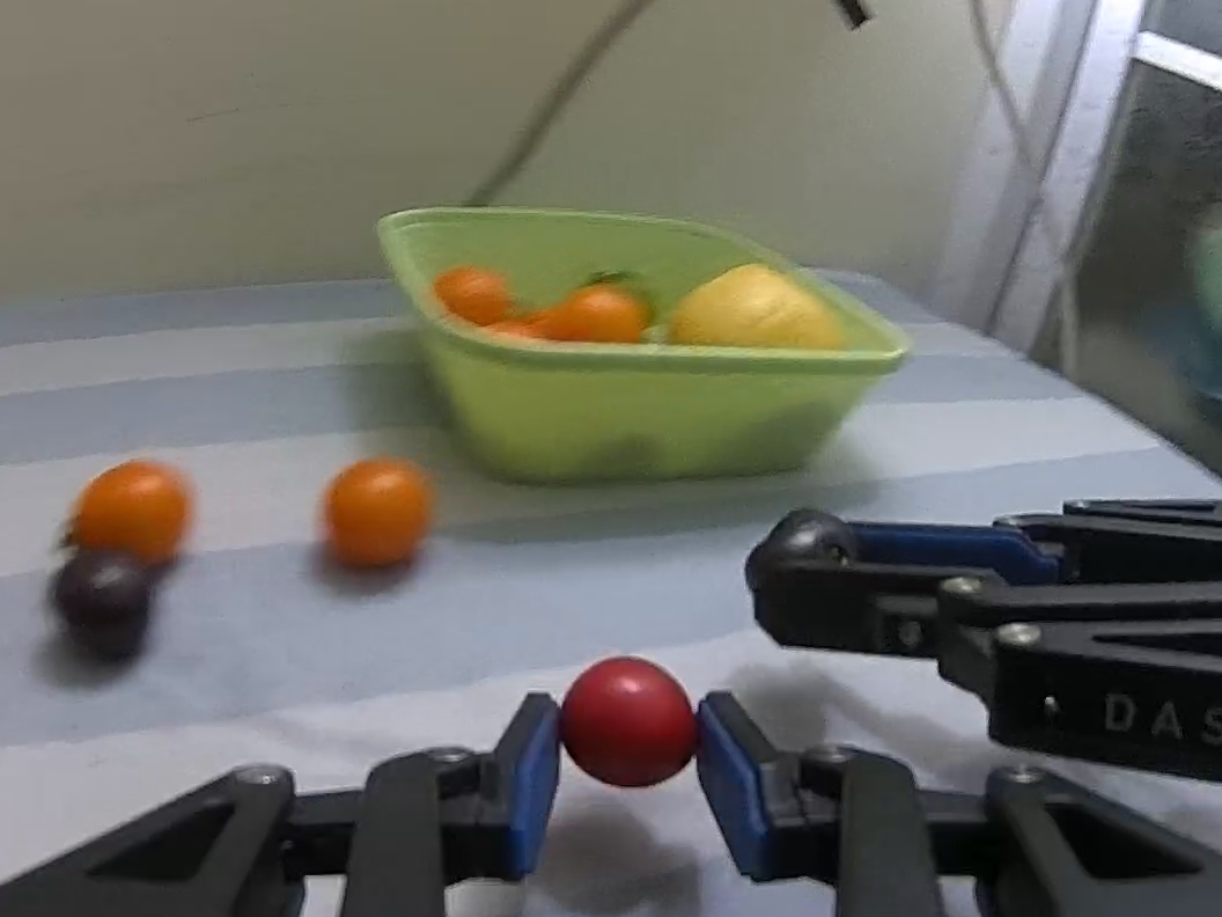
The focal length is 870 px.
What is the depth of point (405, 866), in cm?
7.7
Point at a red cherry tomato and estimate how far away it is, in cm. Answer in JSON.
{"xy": [630, 721], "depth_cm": 14.4}
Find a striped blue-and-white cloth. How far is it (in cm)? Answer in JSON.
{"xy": [43, 762], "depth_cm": 15.0}
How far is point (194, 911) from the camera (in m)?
0.06
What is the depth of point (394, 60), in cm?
39.4
